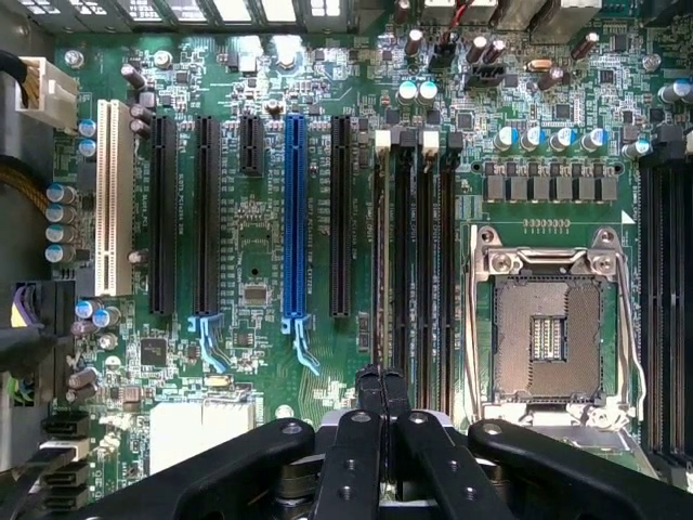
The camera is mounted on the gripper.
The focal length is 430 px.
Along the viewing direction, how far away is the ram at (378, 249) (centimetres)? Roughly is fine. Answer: about 19 cm
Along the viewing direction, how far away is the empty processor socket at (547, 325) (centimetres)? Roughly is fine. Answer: about 19 cm
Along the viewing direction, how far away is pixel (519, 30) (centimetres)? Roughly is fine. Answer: about 20 cm
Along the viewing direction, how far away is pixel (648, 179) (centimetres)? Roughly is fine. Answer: about 19 cm
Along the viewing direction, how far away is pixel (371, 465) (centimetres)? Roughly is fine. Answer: about 9 cm
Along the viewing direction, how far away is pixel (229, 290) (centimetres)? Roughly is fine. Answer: about 20 cm
